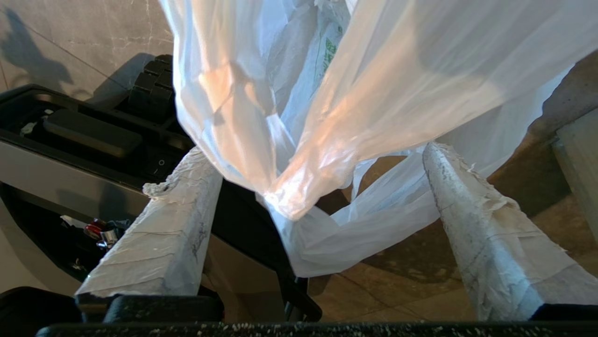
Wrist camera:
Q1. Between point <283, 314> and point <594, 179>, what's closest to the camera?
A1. point <594, 179>

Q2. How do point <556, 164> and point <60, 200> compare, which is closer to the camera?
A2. point <60, 200>

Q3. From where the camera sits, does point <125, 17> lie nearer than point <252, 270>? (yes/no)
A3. No.

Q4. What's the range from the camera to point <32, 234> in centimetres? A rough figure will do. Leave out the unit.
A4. 50

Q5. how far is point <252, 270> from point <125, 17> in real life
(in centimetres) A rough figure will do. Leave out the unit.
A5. 43

